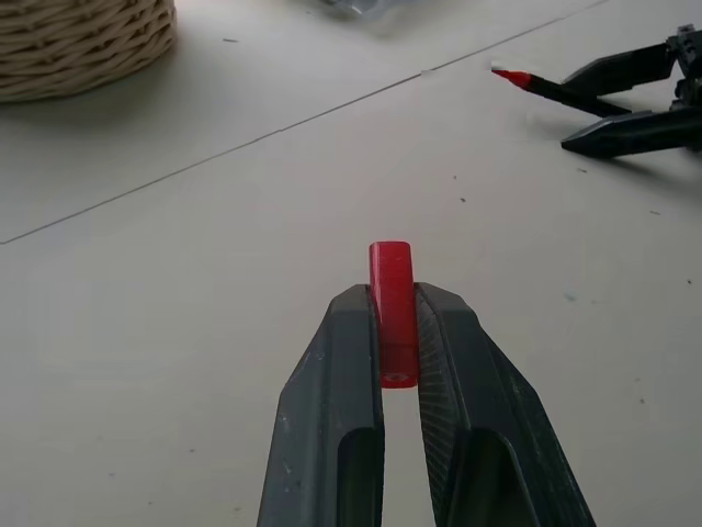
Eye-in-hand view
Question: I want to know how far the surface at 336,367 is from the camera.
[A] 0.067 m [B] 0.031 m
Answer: A

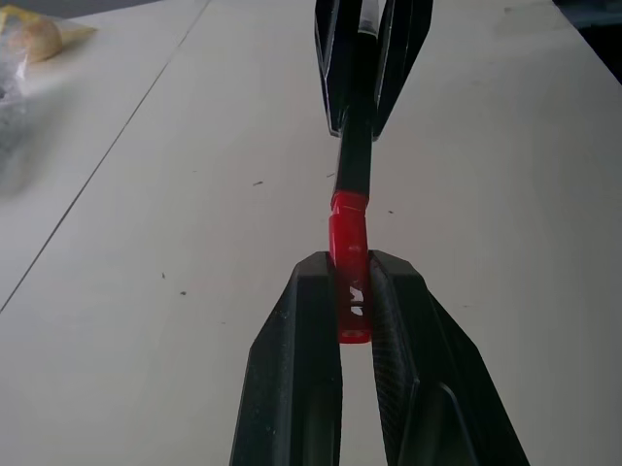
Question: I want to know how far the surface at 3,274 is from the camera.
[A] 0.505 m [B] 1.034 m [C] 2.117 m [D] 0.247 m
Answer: D

